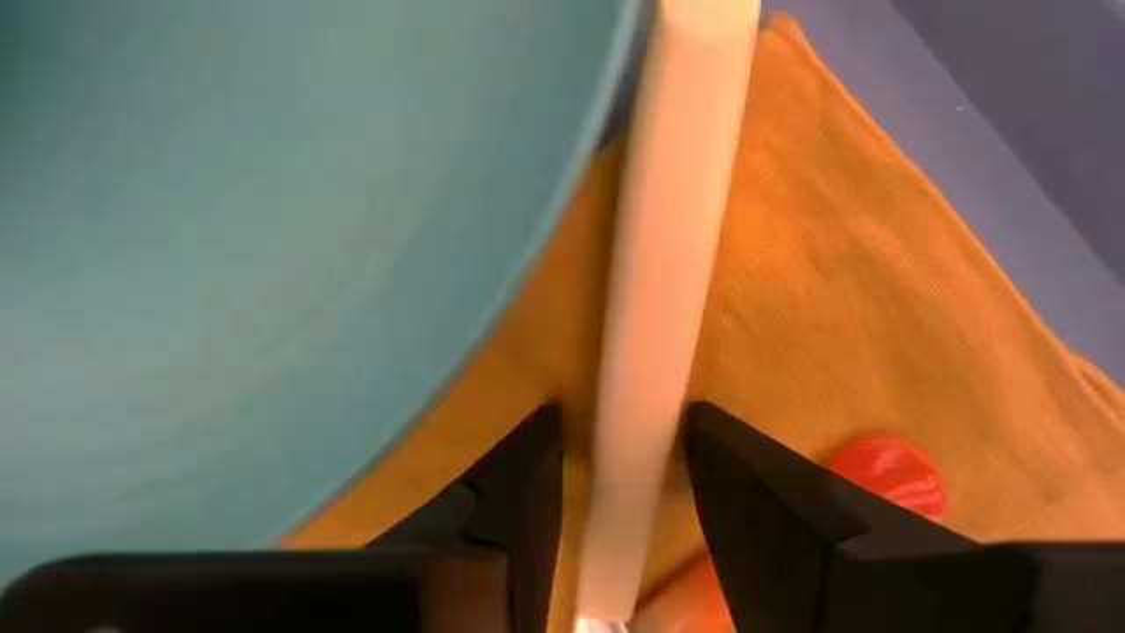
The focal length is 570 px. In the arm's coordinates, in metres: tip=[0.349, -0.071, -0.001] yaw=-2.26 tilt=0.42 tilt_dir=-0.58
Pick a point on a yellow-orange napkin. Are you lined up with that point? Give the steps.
Yellow-orange napkin: pixel (844, 334)
Spot straight below the gripper: (619, 421)
Offset right in the image ≈ 0.041 m
Offset up in the image ≈ 0.016 m
Image right, in the arm's axes = (cos(yaw), sin(yaw)) = (cos(-2.26), sin(-2.26)) = (-0.636, -0.772)
Image up, in the arm's axes = (-sin(yaw), cos(yaw)) = (0.772, -0.636)
Move = offset right × image right + offset up × image up = 0.041 × (-0.636, -0.772) + 0.016 × (0.772, -0.636) = (-0.014, -0.042) m
Target = tip + move = (0.349, -0.071) + (-0.014, -0.042) = (0.335, -0.113) m
Distance to move = √((-0.014)² + (-0.042)²) = 0.044 m
Lined up (within 0.02 m)? 0.044 ≥ 0.02, so no
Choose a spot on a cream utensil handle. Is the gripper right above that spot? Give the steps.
Cream utensil handle: pixel (677, 211)
Spot straight below the gripper: (619, 421)
Offset right in the image ≈ 0.010 m
Offset up in the image ≈ 0.035 m
Image right, in the arm's axes = (cos(yaw), sin(yaw)) = (cos(-2.26), sin(-2.26)) = (-0.636, -0.772)
Image up, in the arm's axes = (-sin(yaw), cos(yaw)) = (0.772, -0.636)
Move = offset right × image right + offset up × image up = 0.010 × (-0.636, -0.772) + 0.035 × (0.772, -0.636) = (0.021, -0.030) m
Target = tip + move = (0.349, -0.071) + (0.021, -0.030) = (0.370, -0.101) m
Distance to move = √(0.021² + (-0.030)²) = 0.037 m
Lined up (within 0.02 m)? 0.037 ≥ 0.02, so no
